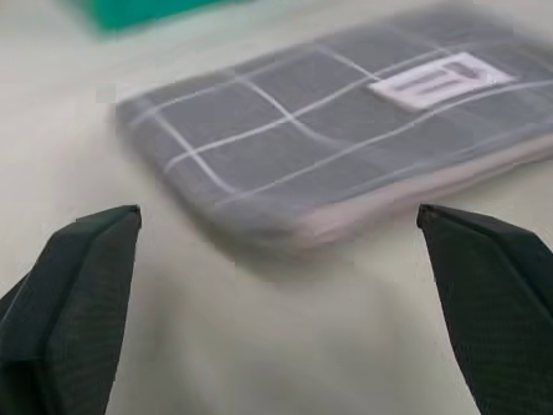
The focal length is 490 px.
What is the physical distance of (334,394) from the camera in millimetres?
120

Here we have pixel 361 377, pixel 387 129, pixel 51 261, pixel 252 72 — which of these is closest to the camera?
pixel 51 261

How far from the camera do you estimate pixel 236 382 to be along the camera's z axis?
0.401ft

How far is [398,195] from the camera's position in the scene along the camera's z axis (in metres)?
0.148

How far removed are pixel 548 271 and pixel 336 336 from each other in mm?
68

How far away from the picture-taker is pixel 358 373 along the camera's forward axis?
0.124 metres

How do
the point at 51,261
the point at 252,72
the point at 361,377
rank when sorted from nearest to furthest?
the point at 51,261 → the point at 361,377 → the point at 252,72

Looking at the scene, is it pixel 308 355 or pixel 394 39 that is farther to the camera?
pixel 394 39

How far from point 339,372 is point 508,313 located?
59 millimetres

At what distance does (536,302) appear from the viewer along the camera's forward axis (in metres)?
0.069

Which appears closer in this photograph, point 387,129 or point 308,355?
point 308,355

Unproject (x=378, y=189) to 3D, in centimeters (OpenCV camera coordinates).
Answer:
(3.0, -0.6, 14.9)

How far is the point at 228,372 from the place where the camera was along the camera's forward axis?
0.124 meters

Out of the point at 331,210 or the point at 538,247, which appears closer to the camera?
the point at 538,247

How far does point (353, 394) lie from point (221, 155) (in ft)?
0.292

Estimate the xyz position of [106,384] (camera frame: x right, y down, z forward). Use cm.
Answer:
(-2.7, 2.8, 7.7)

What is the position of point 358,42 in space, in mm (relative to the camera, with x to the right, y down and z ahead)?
(39, -78, 233)

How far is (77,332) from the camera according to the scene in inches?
2.59

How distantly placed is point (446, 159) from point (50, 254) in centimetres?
12.9

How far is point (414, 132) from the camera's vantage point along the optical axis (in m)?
0.176

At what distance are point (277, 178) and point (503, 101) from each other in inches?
3.88

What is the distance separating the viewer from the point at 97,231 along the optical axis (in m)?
0.079

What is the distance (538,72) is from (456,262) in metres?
0.160
